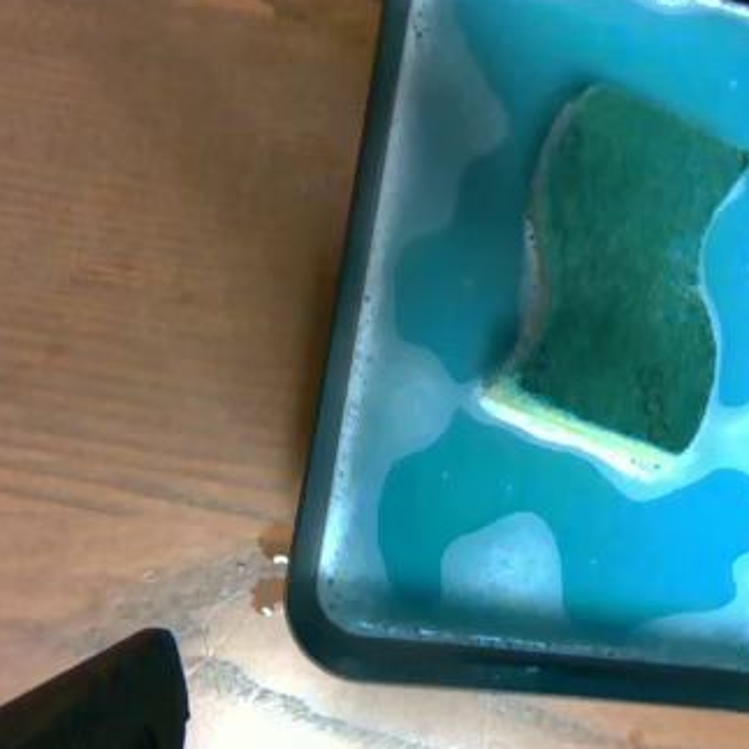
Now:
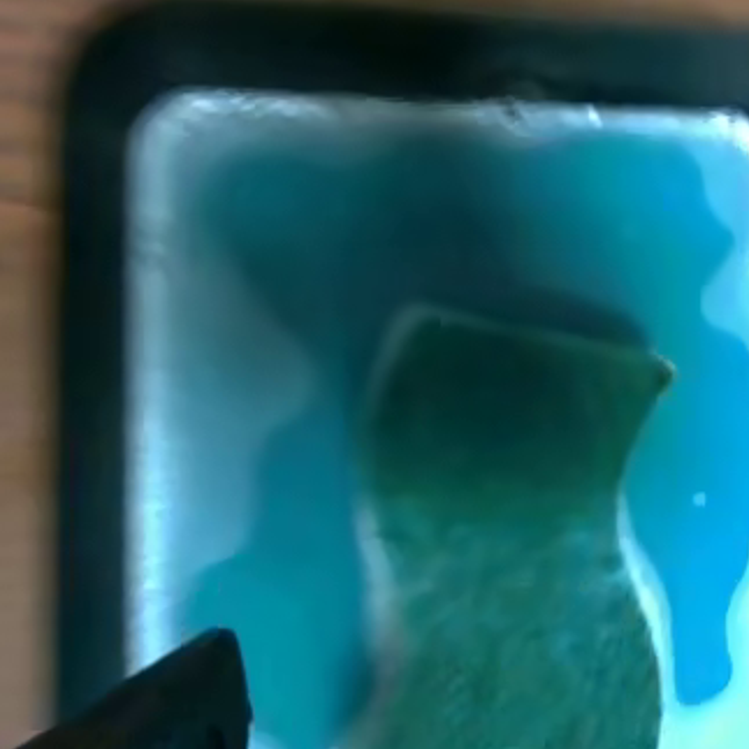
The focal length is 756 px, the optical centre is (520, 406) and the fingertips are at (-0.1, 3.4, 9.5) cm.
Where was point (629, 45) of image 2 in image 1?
out of view
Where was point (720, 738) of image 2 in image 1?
[741, 437]
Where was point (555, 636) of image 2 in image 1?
[654, 308]
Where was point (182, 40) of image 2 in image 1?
out of view
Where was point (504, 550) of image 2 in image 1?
[630, 242]
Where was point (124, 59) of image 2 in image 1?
out of view
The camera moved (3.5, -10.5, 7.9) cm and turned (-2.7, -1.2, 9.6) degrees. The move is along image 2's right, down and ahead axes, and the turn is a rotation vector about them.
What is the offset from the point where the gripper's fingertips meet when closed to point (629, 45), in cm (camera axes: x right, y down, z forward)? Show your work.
Match in image 1: out of view, so can't triangulate
Depth by eye ≈ 18.8 cm
Right of the camera = (x - centre x) * depth / focal length = (629 - 520) * 18.8 / 756 = 2.7 cm
Down from the camera = (y - centre y) * depth / focal length = (45 - 406) * 18.8 / 756 = -9.0 cm
From the fingertips = (right, down, depth) - fingertips = (2.7, -9.0, 18.8) - (-0.1, 3.4, 9.5) = (2.8, -12.4, 9.3) cm
Is that point where the fingertips would close? no
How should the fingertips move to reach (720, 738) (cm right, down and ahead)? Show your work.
Match in image 1: (741, 437)
Lens distortion: small
Corrected for the turn = (741, 437) rotated by (2.7, 1.2, -9.6) degrees = (757, 363)
Parallax in y = 363 - 738 = -375 px
Pixels from centre = 363 - 406 = -43 px
Depth = (focal length * move down - pixels from centre * move ahead) / parallax = (756 * (-10.5) - (-43) * 7.9) / (-375) = (-7938 - (-339.7)) / (-375) = -7598.3 / (-375) = 20.3 cm
Right of the camera = (x - centre x) * depth / focal length = (720 - 520) * 20.3 / 756 = 5.4 cm
Down from the camera = (y - centre y) * depth / focal length = (738 - 406) * 20.3 / 756 = 8.9 cm
From the fingertips = (right, down, depth) - fingertips = (5.4, 8.9, 20.3) - (-0.1, 3.4, 9.5) = (5.5, 5.5, 10.8) cm
Is that point where the fingertips would close? no
